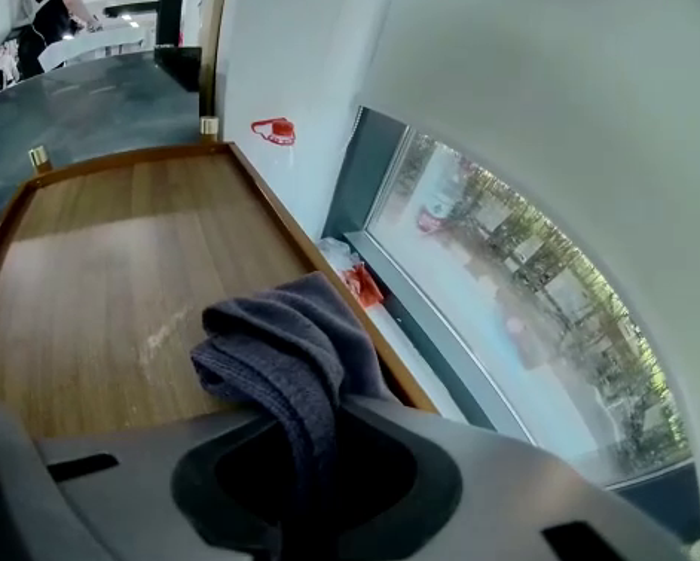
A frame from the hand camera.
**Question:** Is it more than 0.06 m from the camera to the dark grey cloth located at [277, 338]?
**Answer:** Yes

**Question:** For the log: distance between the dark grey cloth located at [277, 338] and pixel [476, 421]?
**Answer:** 0.486 m

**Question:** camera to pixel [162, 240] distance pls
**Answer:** 0.145 m

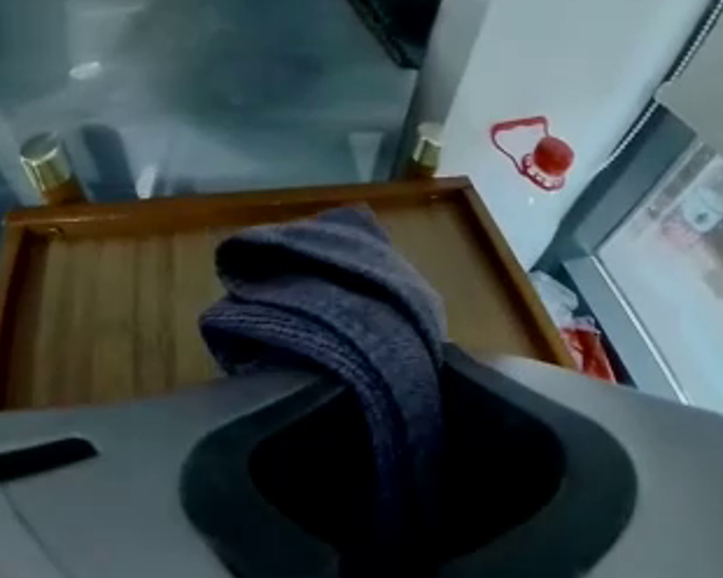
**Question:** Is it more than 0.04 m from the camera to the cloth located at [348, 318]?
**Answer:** Yes

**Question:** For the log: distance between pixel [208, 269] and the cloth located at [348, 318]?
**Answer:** 0.119 m

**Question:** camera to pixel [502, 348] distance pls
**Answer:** 0.199 m

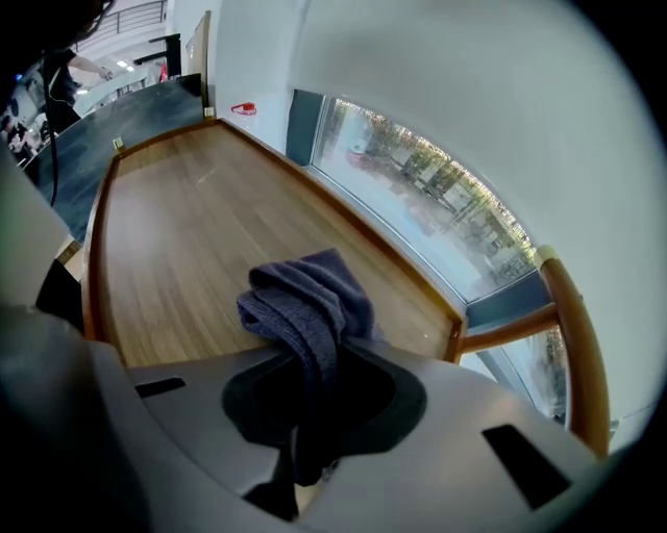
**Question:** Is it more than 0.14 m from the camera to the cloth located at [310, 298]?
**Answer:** No

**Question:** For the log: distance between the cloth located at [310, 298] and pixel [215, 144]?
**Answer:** 0.353 m

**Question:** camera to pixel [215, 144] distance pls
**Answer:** 0.220 m

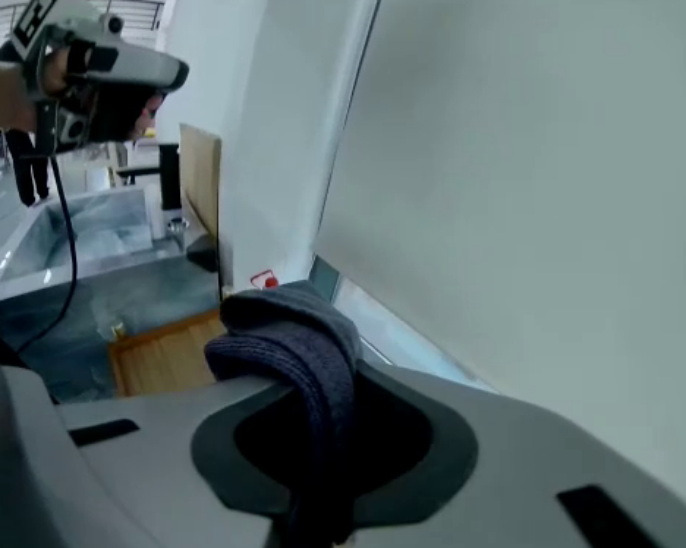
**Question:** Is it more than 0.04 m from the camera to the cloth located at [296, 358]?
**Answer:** Yes

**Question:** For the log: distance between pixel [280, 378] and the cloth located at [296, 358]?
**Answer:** 0.011 m

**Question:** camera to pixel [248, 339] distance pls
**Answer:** 0.092 m

